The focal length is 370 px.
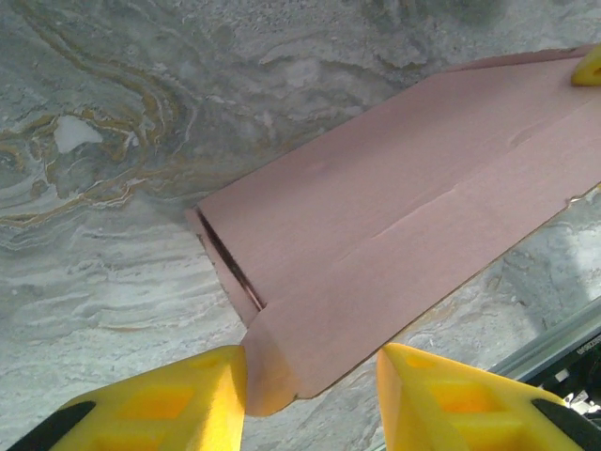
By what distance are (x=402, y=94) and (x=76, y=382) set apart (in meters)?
0.27

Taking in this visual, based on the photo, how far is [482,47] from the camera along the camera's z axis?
27.3 cm

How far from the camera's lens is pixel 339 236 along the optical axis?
0.12m

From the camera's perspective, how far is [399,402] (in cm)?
7.2

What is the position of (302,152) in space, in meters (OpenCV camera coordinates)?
(-0.001, -0.043, 0.217)

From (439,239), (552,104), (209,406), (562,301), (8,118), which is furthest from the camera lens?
(562,301)

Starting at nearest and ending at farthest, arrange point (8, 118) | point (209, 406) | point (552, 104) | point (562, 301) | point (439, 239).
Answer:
point (209, 406) < point (439, 239) < point (552, 104) < point (8, 118) < point (562, 301)

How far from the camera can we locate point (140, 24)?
194 millimetres

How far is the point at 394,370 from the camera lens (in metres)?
0.08

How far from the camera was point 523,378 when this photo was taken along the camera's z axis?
0.35 m

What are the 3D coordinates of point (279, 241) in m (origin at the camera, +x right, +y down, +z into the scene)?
(-0.009, 0.006, 0.133)

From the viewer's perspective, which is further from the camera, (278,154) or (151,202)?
(278,154)

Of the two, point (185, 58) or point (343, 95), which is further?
point (343, 95)

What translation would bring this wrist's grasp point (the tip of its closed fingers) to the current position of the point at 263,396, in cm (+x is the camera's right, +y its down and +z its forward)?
(-1.2, 0.8, 0.0)

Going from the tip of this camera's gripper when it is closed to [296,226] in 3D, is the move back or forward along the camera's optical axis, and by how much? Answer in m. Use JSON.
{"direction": "forward", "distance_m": 0.045}

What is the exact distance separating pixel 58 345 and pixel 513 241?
0.758 ft

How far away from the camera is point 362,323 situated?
94 mm

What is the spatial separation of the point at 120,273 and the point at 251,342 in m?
0.14

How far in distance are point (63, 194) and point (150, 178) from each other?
0.146 feet

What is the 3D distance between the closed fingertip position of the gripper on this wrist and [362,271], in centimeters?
3.0

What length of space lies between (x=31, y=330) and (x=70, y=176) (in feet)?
0.29

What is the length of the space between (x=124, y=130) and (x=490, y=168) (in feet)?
0.59

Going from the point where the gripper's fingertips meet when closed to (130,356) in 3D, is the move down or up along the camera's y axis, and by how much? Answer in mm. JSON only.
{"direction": "down", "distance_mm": 43}

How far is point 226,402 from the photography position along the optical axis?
7.5 cm

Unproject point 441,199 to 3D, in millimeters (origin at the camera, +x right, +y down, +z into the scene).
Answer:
(44, -9, 119)

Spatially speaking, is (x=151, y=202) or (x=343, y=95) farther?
(x=343, y=95)

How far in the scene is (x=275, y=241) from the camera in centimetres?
13.5
